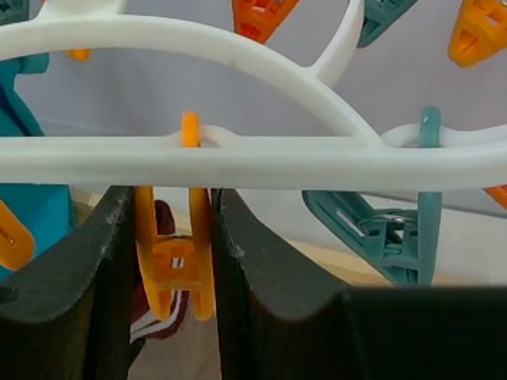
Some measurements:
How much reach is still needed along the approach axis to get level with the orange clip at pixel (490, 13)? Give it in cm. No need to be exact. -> That'd be 6 cm.
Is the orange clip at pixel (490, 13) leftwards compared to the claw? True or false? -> false
